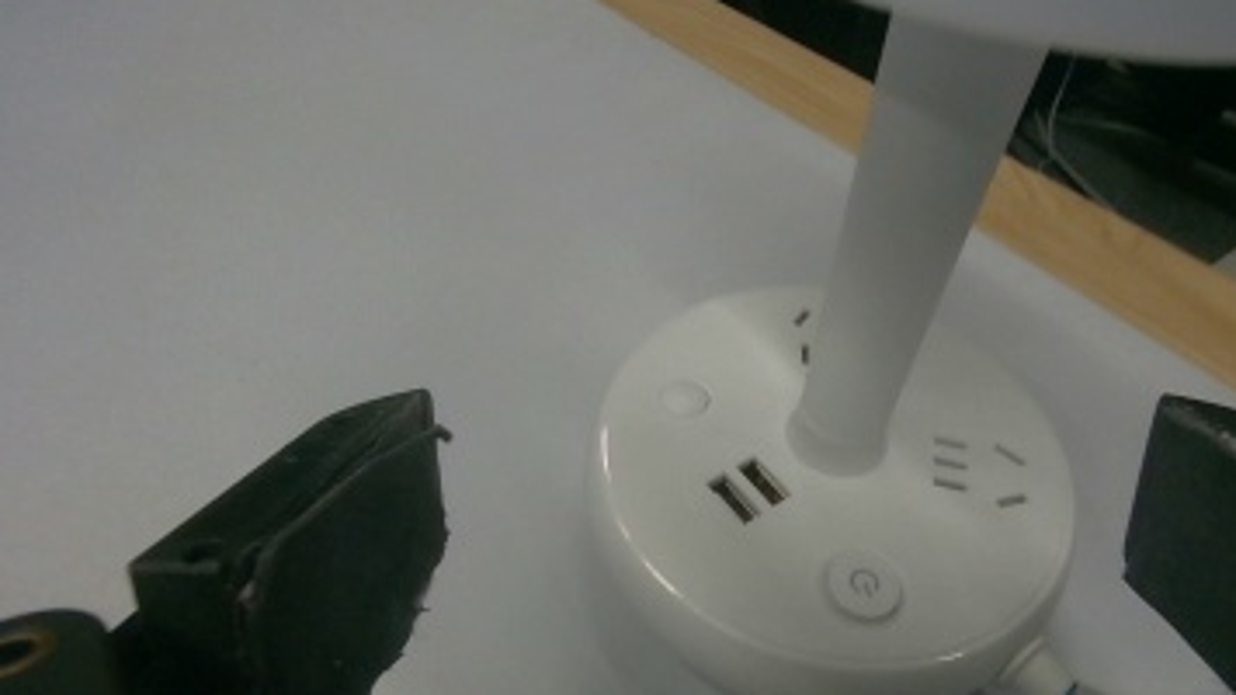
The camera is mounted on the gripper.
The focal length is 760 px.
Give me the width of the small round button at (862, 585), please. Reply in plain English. To grasp the small round button at (862, 585), the gripper must open about 1.5 centimetres.
